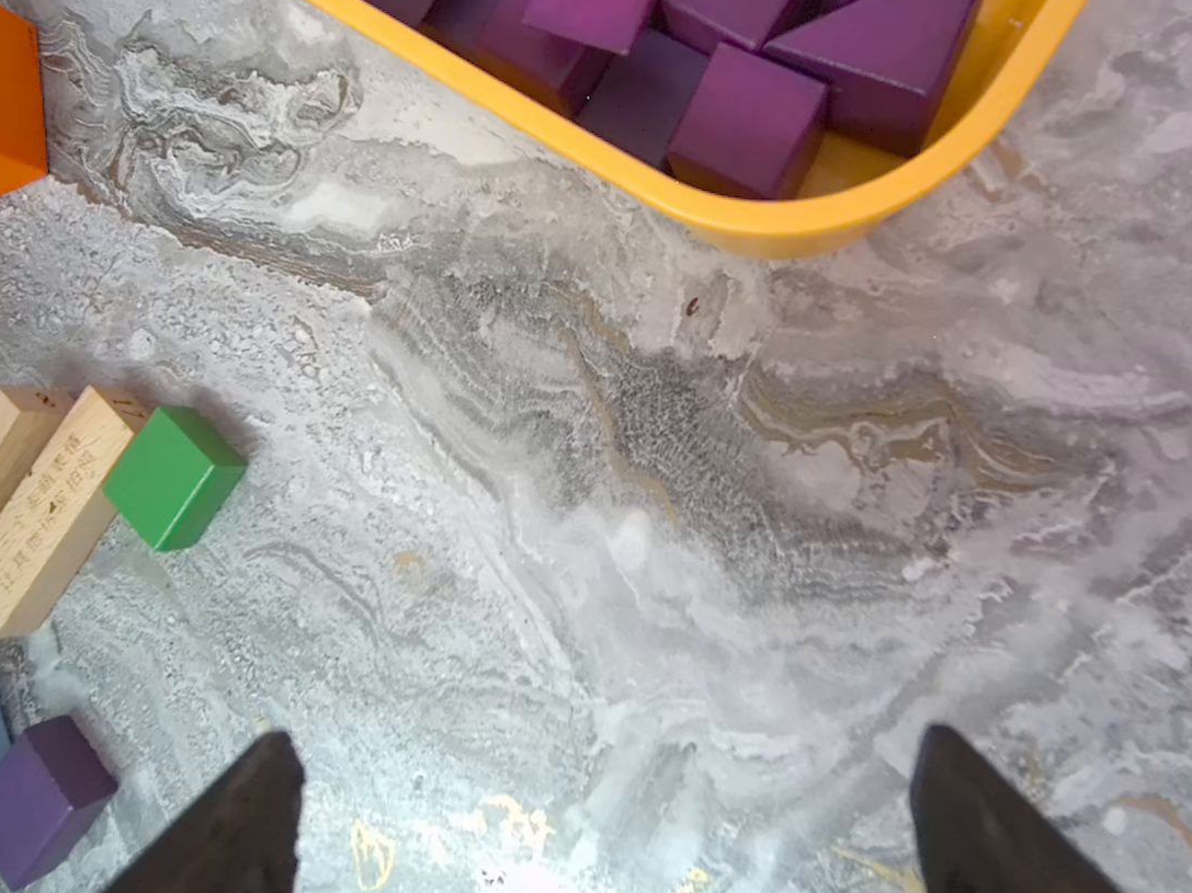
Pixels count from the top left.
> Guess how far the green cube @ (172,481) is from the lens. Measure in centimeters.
22.1
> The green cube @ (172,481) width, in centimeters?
3.3
